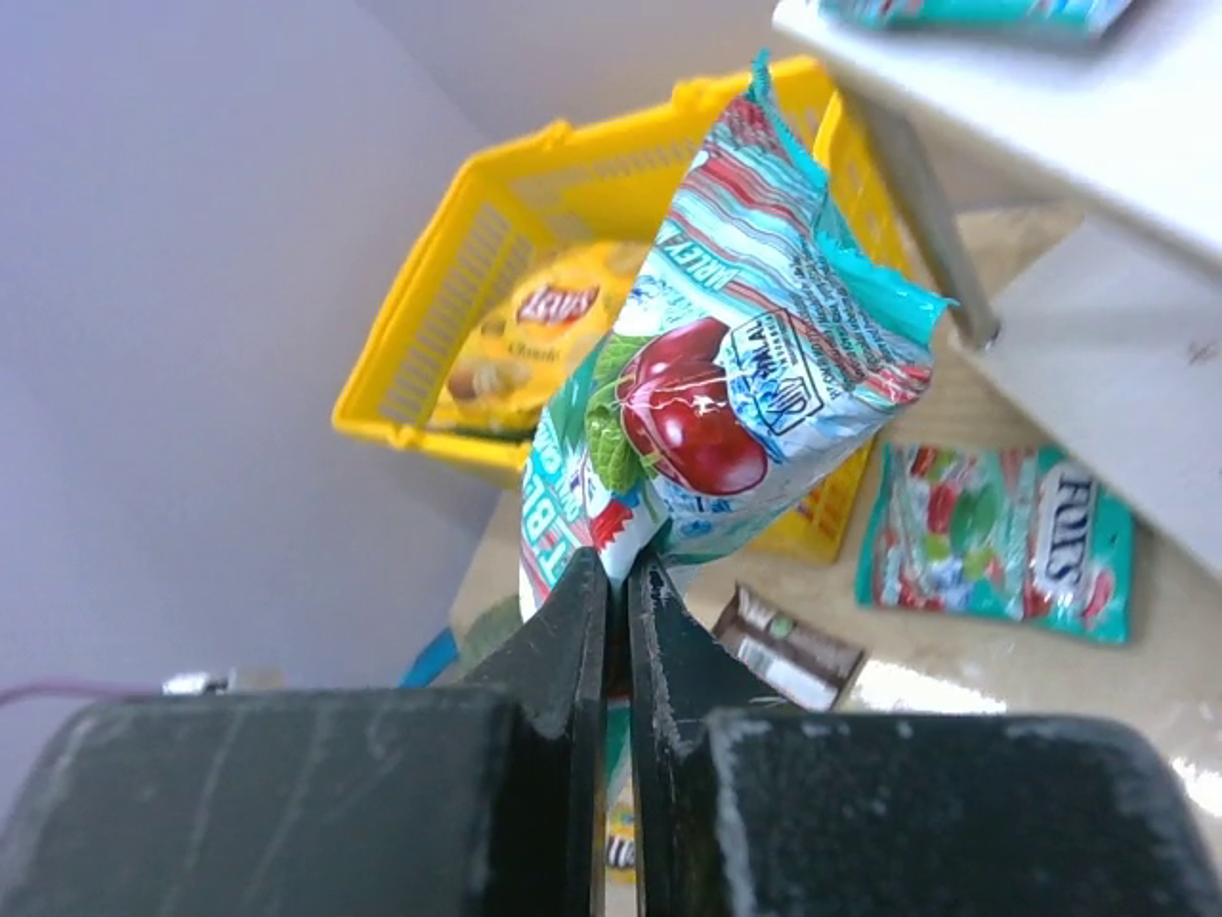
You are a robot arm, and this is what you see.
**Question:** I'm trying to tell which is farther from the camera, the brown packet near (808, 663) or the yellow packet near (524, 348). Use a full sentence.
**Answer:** Of the brown packet near (808, 663) and the yellow packet near (524, 348), the one with the larger depth is the yellow packet.

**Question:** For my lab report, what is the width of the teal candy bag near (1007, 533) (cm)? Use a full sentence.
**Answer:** For the teal candy bag near (1007, 533), the width is 11.8 cm.

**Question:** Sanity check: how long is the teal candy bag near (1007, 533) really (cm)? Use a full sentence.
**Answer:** Measured along its longest side, the teal candy bag near (1007, 533) is about 16.8 cm.

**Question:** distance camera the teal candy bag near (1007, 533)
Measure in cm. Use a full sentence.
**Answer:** The teal candy bag near (1007, 533) sits 49.6 cm from the camera.

